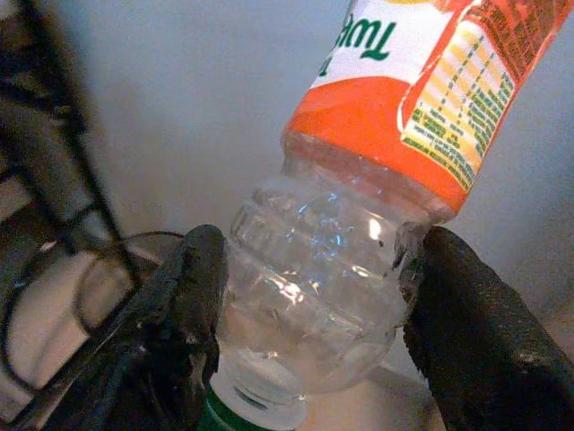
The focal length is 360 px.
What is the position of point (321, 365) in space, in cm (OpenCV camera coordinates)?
(0.8, 3.6, 8.4)

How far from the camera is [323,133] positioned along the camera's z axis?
7.7cm

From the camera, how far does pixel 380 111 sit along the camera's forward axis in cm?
7.3

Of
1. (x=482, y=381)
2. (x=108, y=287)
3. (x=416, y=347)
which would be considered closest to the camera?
(x=482, y=381)

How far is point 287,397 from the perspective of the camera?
0.092m

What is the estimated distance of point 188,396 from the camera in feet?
0.215

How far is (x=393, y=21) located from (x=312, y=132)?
1.09 inches

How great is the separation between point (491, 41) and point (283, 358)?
3.27 inches

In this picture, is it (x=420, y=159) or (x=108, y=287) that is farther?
(x=108, y=287)

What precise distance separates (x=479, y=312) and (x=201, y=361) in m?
0.051

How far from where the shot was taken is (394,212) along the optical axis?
3.07 inches

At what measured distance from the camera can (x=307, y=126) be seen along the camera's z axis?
80 millimetres

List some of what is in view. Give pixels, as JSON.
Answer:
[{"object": "clear plastic bottle", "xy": [358, 215]}]

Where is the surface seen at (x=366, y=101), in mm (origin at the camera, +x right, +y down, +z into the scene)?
(16, -22, 74)

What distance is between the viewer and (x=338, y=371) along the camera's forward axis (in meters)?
0.085

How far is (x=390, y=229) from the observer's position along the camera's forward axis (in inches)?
3.08

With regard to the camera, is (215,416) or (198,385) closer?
(198,385)

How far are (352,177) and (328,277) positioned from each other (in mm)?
22
